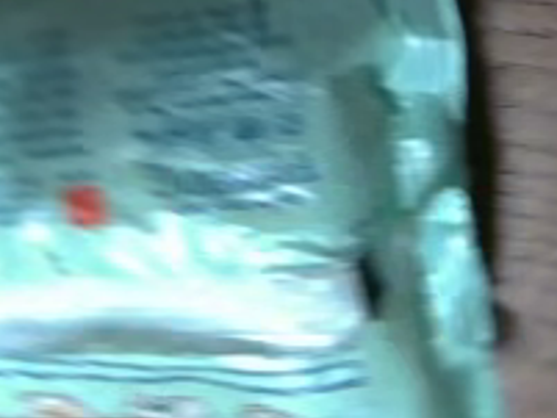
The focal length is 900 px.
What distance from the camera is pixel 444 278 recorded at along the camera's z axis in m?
0.122

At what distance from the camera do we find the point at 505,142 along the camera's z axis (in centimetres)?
12.2

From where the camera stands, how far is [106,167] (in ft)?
0.373

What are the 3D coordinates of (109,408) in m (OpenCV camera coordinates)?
(-0.026, 0.030, 0.140)

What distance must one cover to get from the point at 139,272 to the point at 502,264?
0.053 m

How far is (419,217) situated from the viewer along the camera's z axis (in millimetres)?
116

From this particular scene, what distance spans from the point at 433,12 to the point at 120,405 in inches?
3.00

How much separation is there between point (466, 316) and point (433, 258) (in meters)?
0.012

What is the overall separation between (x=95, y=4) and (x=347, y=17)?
0.108ft

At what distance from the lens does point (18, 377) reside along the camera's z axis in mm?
140

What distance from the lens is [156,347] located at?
129mm

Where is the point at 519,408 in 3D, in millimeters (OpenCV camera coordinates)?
(38, 32, 148)

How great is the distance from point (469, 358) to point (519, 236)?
0.019m

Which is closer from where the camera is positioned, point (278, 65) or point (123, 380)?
point (278, 65)

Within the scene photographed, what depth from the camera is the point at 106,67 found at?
0.364 ft

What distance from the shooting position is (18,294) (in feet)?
0.421

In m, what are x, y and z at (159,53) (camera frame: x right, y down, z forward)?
(-0.015, -0.019, 0.109)

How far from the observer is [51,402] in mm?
143

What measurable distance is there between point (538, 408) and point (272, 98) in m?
0.074

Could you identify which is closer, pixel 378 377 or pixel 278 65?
pixel 278 65
